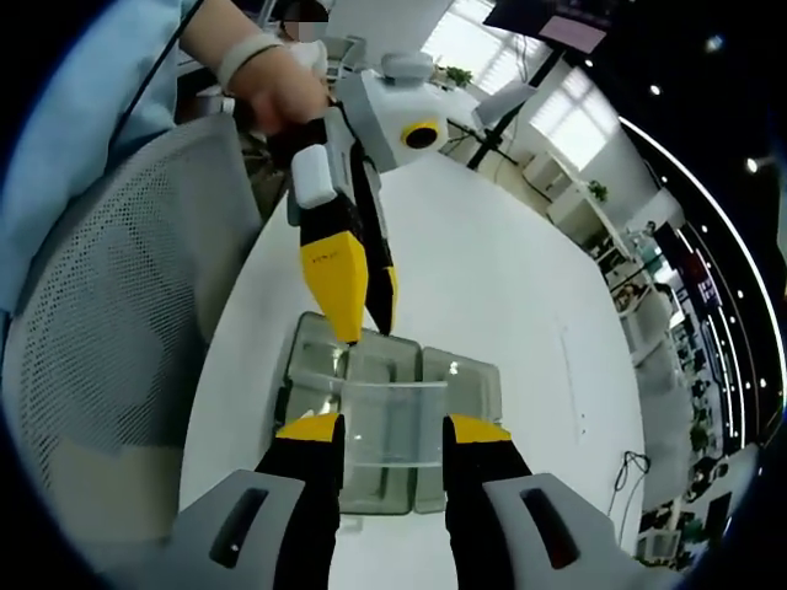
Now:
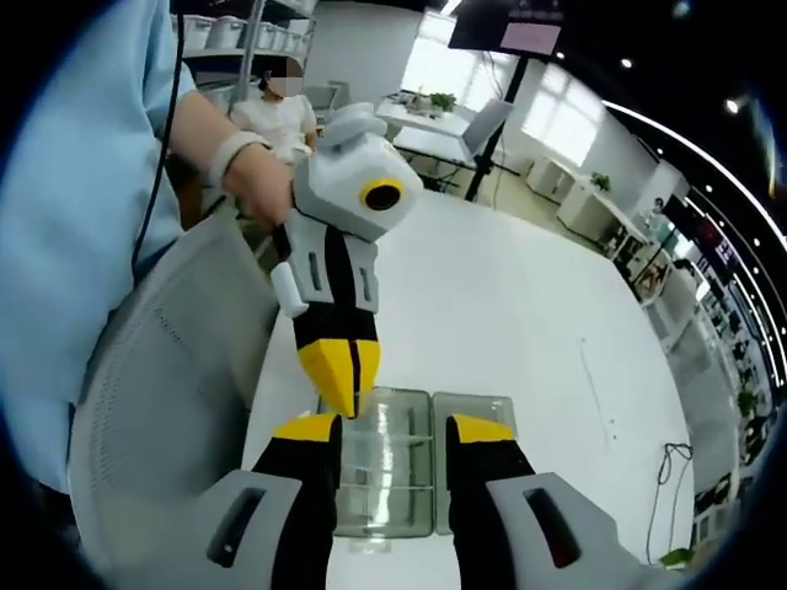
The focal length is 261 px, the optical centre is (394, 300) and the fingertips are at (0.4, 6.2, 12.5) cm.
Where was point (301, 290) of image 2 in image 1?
[334, 176]
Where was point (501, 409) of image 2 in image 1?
[487, 376]
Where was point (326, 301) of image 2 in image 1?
[351, 201]
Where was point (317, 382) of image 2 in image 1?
[316, 292]
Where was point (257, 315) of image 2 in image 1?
[234, 238]
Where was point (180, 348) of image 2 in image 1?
[141, 259]
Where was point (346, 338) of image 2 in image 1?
[364, 248]
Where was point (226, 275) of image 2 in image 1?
[215, 183]
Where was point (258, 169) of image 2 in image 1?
[285, 68]
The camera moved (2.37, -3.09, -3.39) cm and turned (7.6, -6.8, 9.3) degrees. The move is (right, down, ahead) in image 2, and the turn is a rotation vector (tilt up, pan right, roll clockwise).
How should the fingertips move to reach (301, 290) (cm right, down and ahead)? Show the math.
Match in image 1: (334, 176)
Lens distortion: too large to triangulate
Depth ≈ 13.7 cm
Right of the camera ≈ -5.1 cm
Down from the camera ≈ -0.5 cm
Offset = (right, down, depth) - fingertips = (-5.1, -0.5, 13.7) - (0.4, 6.2, 12.5) = (-5.5, -6.7, 1.2) cm
Between the fingers? no
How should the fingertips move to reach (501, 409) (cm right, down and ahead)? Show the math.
Match in image 1: (487, 376)
Lens distortion: too large to triangulate
Depth ≈ 28.6 cm
Right of the camera ≈ 13.3 cm
Down from the camera ≈ 13.7 cm
Offset = (right, down, depth) - fingertips = (13.3, 13.7, 28.6) - (0.4, 6.2, 12.5) = (12.9, 7.5, 16.1) cm
Between the fingers? no
